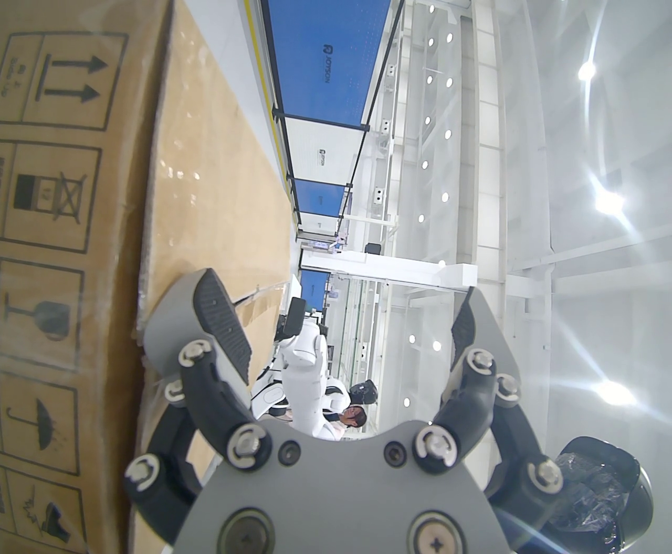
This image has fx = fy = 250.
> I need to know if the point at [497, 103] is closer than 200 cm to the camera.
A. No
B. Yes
A
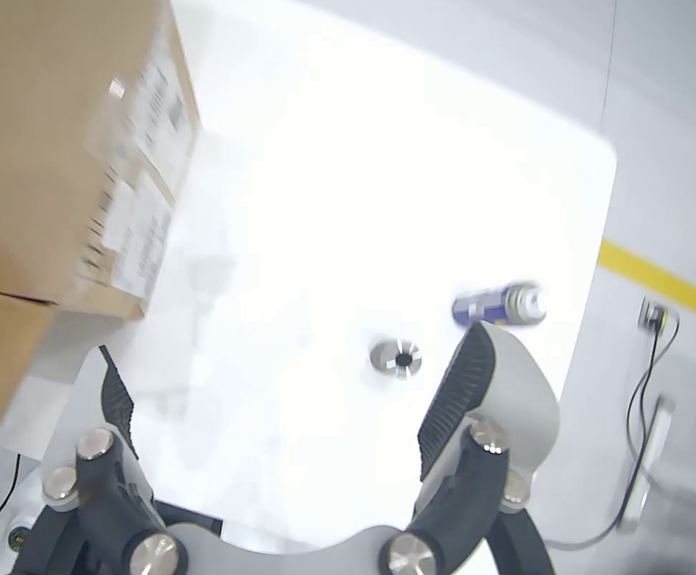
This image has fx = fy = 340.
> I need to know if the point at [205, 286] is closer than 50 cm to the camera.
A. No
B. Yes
B
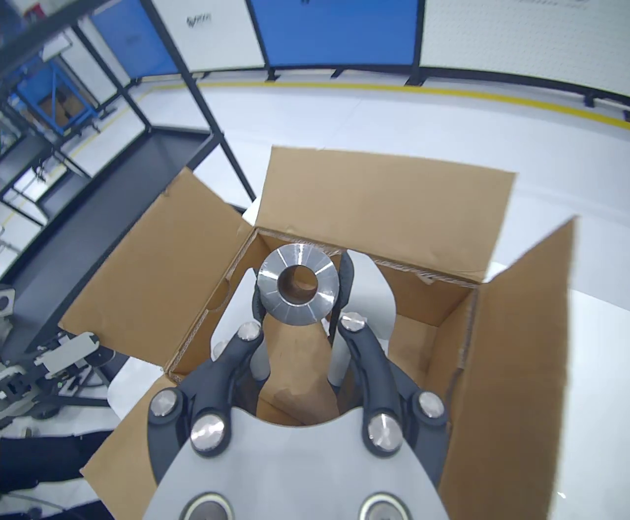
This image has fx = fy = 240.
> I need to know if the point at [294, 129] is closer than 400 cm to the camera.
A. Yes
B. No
A
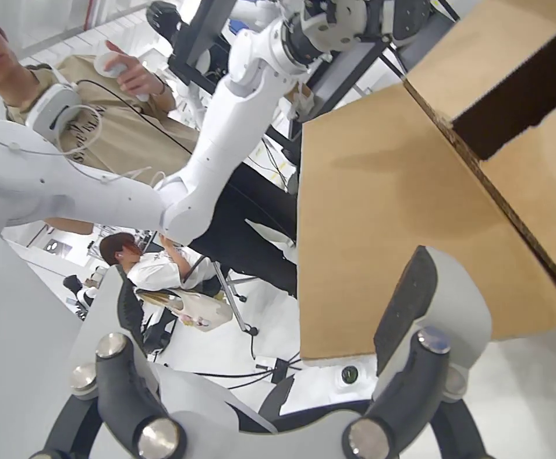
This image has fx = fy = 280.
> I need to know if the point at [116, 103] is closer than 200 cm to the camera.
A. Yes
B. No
A
